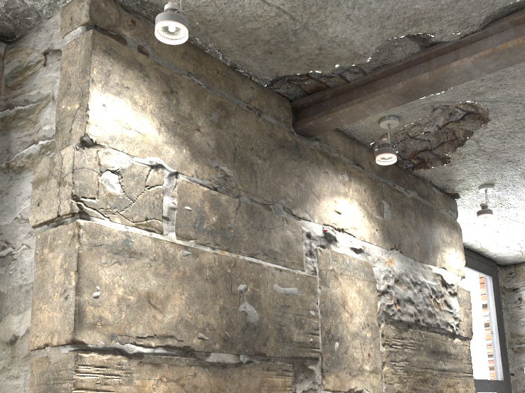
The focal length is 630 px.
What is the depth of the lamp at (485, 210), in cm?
298.2
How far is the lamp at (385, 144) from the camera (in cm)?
225.7
